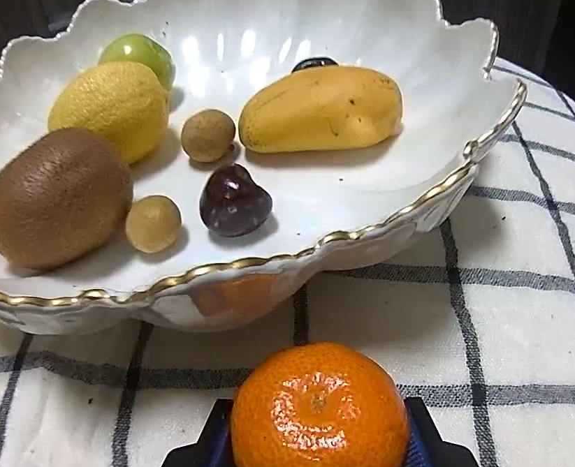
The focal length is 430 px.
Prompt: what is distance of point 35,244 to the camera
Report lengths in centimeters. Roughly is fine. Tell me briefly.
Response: Depth: 14 cm.

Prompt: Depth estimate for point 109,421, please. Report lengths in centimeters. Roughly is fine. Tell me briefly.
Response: Its depth is about 13 cm.

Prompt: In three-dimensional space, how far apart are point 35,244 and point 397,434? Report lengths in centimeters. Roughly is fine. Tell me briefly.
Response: Just about 14 cm.

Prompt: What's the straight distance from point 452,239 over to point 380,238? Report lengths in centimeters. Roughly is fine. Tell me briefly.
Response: Around 9 cm.

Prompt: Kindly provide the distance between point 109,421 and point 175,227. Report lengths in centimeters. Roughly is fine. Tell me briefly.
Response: They're about 8 cm apart.

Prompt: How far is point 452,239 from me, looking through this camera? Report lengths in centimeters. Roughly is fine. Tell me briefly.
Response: 18 cm, roughly.

